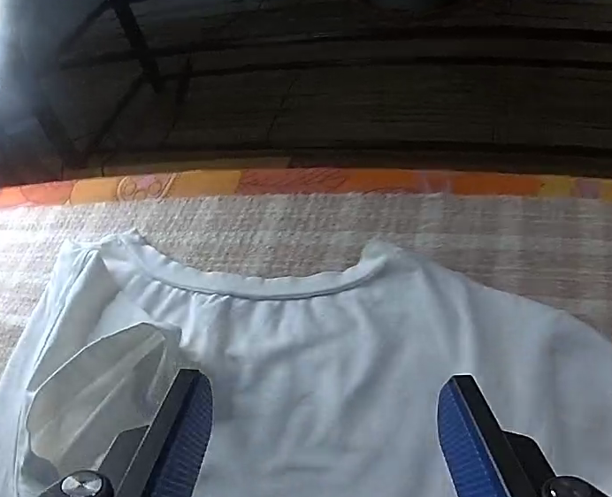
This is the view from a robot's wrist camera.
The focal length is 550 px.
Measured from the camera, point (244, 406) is 252 millimetres away.
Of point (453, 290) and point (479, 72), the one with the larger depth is point (479, 72).
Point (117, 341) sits 266 millimetres from the camera.
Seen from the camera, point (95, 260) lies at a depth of 337 millimetres.
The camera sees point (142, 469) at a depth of 79 millimetres.
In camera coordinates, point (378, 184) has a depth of 334 millimetres.
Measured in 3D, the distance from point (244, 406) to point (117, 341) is 74 millimetres.
